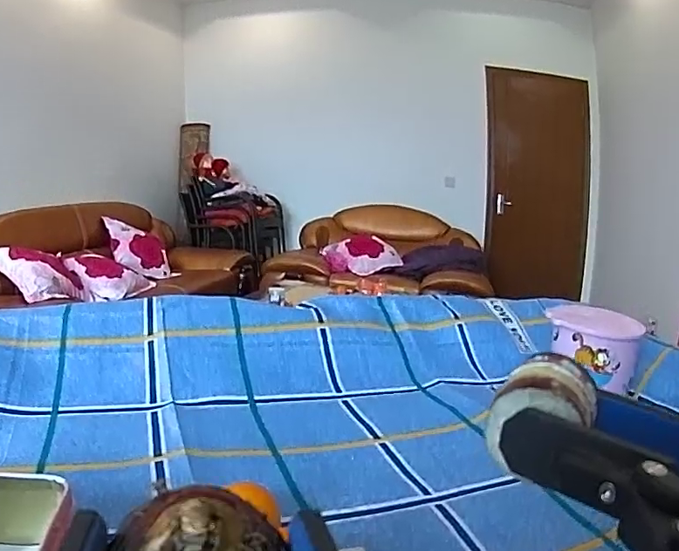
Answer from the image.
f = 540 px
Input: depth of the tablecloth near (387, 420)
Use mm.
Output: The tablecloth near (387, 420) sits about 401 mm away.
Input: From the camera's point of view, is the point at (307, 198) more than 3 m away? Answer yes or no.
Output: Yes
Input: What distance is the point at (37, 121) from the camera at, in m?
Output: About 2.815 m.
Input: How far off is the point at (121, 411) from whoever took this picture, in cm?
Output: The depth is 36.6 cm.
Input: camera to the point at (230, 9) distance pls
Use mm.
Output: Approximately 4422 mm.
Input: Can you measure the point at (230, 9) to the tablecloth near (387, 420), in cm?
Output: About 486.0 cm.
